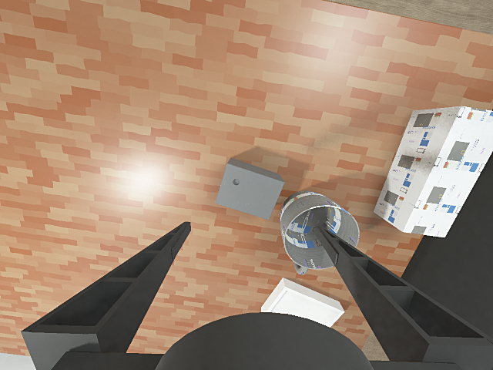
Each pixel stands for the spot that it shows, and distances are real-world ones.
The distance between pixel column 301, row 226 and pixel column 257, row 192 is 10.9 cm.
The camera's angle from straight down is 18 deg.
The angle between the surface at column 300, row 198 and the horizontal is 83 deg.
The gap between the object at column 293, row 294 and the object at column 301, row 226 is 6.1 cm.
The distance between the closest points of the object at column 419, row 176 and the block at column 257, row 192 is 15.6 cm.
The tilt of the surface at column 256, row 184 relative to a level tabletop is 0 deg.
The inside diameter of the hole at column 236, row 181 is 0.9 cm.
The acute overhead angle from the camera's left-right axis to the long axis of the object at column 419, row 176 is 82 deg.
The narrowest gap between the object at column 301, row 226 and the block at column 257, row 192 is 1.6 cm.
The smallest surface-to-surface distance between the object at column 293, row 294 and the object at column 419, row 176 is 17.8 cm.
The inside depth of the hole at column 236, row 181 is 0.3 cm.
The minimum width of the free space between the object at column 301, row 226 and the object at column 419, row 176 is 6.4 cm.
